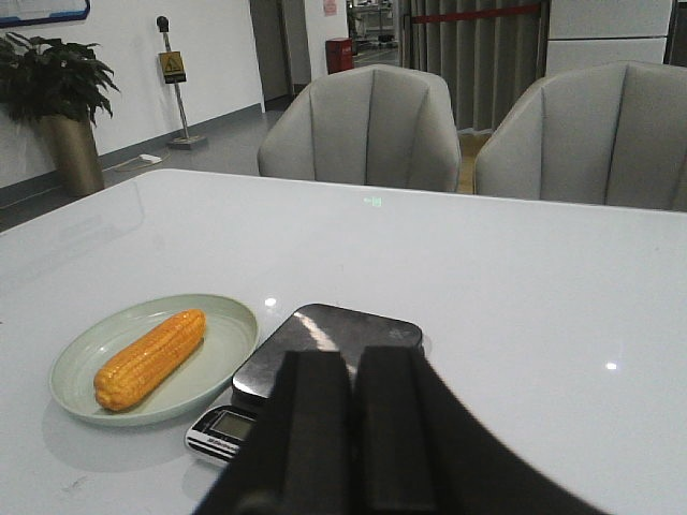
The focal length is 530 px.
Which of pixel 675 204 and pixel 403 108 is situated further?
pixel 403 108

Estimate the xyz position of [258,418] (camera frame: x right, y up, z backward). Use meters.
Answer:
(-0.013, -0.028, -0.085)

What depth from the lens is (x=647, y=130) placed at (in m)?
1.006

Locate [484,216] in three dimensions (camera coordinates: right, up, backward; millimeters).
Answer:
(227, 45, -833)

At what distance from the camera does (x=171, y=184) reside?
43.30 inches

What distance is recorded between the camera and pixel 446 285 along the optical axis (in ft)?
2.123

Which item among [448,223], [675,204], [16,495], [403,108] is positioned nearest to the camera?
[16,495]

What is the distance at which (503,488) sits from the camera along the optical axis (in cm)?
6.7

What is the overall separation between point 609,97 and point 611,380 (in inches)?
29.99

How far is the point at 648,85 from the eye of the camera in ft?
3.311

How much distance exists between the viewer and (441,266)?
2.276 feet

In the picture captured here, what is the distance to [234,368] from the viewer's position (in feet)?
1.686

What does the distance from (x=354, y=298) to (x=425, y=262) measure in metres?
0.126

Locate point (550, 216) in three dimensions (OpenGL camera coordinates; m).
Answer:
(0.321, 0.044, -0.813)

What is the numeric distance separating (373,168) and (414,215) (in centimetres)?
45.5

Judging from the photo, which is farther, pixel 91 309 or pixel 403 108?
pixel 403 108

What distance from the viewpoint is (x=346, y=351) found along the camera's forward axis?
481mm

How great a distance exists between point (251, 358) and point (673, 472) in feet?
1.120

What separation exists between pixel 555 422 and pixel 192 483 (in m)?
0.294

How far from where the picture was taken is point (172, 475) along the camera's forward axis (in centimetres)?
41.8

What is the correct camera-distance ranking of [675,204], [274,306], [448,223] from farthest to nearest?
[675,204] > [448,223] > [274,306]

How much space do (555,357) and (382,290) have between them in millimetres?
215

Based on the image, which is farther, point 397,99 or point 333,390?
point 397,99
